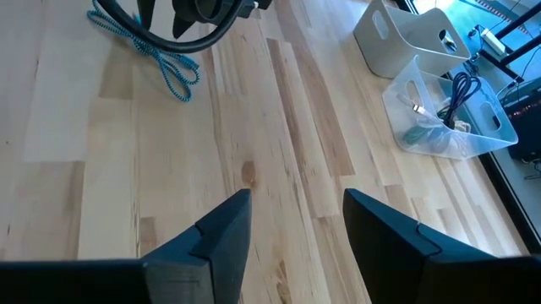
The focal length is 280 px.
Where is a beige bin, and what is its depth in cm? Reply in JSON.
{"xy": [397, 34], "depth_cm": 43.8}
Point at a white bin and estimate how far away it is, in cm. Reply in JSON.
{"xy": [423, 136], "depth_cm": 40.6}
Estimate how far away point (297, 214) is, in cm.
30.9
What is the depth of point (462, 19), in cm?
318.2
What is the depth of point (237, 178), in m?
0.298
